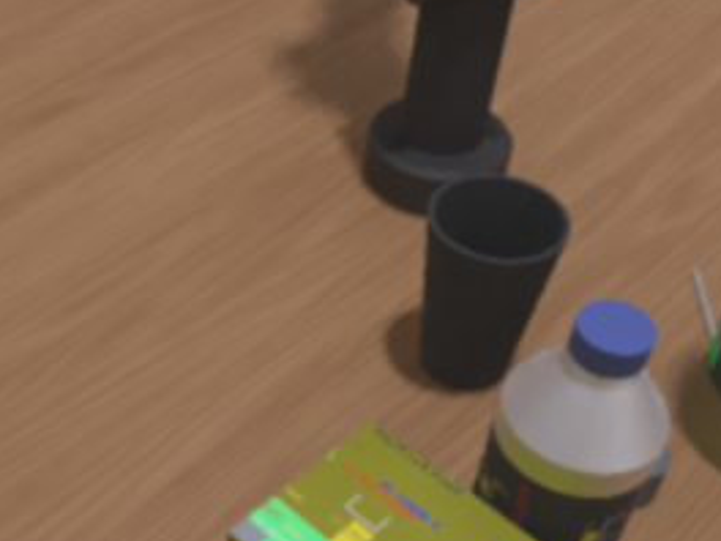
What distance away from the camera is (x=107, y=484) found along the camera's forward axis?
555mm

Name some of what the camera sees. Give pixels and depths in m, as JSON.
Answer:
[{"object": "bottle", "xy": [577, 438], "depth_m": 0.456}]

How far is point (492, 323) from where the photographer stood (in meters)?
0.589

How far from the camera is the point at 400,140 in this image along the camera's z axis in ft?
2.421

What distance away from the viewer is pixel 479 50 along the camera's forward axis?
2.243ft

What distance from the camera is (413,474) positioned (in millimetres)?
500

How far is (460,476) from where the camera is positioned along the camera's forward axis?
58.5 centimetres
